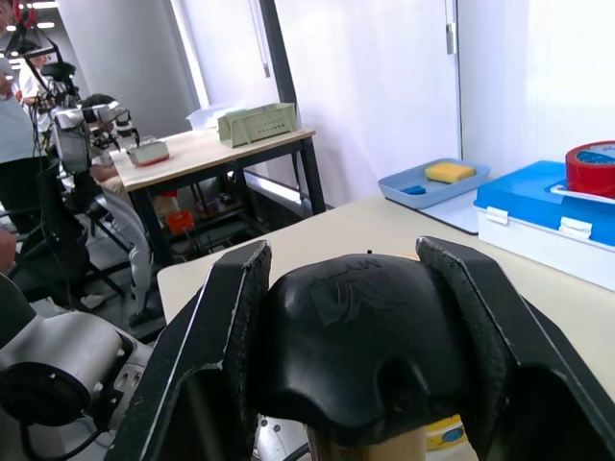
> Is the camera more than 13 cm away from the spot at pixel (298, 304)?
no
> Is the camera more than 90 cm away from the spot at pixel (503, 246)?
no
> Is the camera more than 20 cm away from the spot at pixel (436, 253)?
no
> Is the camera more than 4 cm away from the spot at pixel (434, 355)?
yes
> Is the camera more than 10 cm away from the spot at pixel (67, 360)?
yes
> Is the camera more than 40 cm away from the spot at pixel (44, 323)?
no
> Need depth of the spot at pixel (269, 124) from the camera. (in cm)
160.9
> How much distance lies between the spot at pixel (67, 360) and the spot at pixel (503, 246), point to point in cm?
60.2
